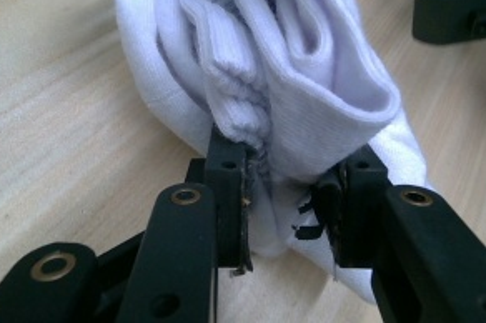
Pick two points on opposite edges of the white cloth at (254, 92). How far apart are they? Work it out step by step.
Actual size: about 5.4 cm
Edges: (174, 130), (365, 41)
Size in the image = sqrt((365 - 174)^2 + (130 - 41)^2) = 211 px
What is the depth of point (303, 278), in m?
0.118
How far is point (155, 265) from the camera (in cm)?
5.3
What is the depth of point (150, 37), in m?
0.086
